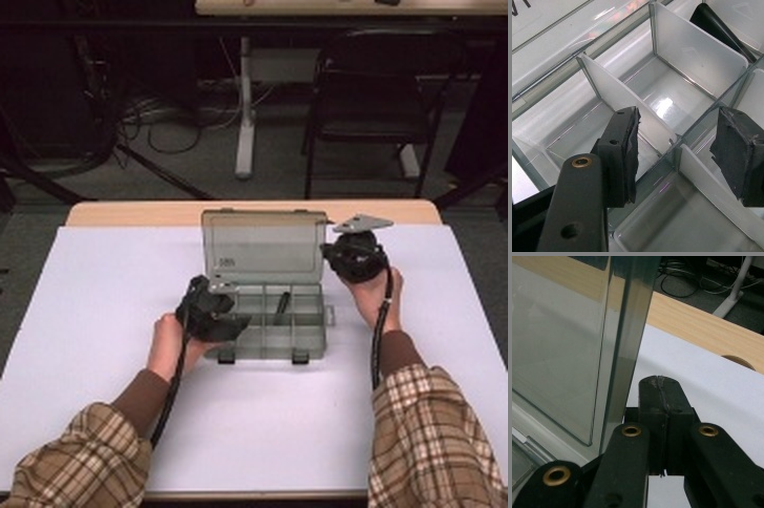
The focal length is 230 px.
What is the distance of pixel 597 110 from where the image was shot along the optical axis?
0.474 ft

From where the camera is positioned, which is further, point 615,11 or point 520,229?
point 615,11

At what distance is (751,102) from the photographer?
0.112 meters

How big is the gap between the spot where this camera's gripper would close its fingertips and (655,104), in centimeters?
3.7

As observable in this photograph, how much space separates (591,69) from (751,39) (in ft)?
0.351

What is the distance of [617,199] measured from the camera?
6.8 centimetres

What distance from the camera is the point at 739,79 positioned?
0.308 feet

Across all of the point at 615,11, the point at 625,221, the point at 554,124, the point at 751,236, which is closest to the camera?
the point at 751,236

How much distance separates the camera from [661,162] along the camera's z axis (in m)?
0.081

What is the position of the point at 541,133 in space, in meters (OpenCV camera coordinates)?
(-0.058, 0.005, 0.143)

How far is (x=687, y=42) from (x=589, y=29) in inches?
3.53

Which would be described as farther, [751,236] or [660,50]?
[660,50]

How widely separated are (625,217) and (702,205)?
39 mm

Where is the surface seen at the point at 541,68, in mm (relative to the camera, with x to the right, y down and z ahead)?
(-67, -40, 168)

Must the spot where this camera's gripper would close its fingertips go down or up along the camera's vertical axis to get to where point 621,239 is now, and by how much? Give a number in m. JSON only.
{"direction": "down", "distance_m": 0.054}

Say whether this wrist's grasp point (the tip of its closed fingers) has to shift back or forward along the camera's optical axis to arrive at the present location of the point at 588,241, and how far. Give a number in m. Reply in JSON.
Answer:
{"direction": "back", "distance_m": 0.070}

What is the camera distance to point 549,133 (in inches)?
5.60

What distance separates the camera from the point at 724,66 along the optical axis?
0.358 ft

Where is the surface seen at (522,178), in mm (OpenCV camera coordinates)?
(-65, 29, 135)

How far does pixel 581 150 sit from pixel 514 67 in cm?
8.6

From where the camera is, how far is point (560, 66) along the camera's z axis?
109mm

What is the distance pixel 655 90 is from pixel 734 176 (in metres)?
0.086

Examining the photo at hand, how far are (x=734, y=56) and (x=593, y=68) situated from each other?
65mm

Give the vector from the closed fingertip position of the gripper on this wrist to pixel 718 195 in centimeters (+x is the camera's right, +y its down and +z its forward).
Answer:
(1.0, 2.6, -2.2)

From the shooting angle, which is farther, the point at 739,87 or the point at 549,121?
the point at 549,121

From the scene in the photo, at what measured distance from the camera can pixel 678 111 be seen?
13.7 cm

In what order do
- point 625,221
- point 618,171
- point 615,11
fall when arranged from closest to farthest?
point 618,171, point 625,221, point 615,11
